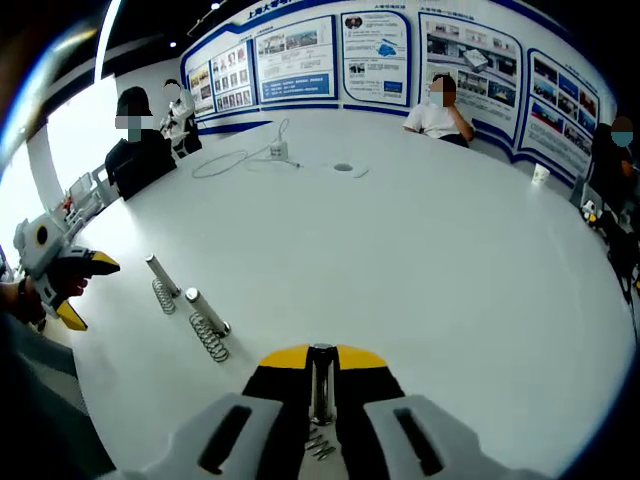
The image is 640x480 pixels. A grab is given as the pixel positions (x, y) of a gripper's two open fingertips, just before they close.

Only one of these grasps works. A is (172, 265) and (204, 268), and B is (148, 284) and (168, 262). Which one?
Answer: B

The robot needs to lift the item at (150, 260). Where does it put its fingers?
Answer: [[153, 291], [170, 264]]

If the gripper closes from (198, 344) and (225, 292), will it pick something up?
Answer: Yes

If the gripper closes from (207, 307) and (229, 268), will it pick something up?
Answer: No

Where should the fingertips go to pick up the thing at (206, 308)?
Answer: [[191, 329], [207, 297]]

